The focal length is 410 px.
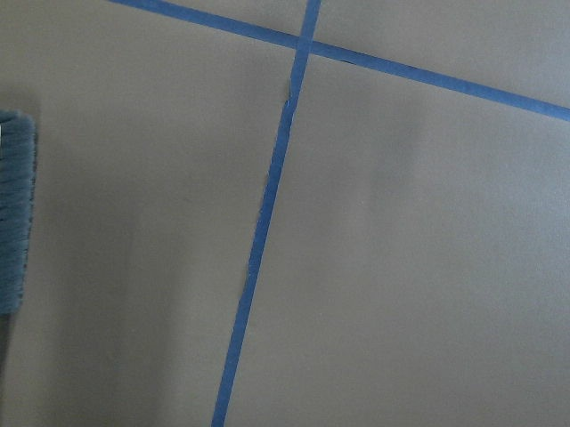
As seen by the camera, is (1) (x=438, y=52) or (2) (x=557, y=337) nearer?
(1) (x=438, y=52)

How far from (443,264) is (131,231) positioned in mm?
252

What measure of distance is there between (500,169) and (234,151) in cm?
21.8

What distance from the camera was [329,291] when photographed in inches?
13.12

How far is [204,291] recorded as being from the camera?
325 millimetres

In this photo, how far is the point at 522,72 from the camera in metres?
0.336

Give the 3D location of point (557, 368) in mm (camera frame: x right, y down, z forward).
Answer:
(233, 135, 353)

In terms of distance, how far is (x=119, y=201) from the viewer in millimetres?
317

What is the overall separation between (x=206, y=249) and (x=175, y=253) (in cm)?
2.4

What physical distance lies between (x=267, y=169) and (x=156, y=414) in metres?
0.214

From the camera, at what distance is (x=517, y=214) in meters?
0.343

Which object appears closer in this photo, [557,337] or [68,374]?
[68,374]

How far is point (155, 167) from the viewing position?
0.317 meters

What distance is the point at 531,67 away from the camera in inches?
13.25

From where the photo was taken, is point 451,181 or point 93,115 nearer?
point 93,115

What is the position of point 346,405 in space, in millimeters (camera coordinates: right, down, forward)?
(50, 159, 339)

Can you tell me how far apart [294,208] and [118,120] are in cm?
15.0

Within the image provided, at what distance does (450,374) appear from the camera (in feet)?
1.132

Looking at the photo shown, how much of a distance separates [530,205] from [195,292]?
28.4 centimetres

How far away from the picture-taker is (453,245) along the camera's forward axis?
340 millimetres

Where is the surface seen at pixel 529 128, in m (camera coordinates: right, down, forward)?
(0.201, -0.069, 0.339)
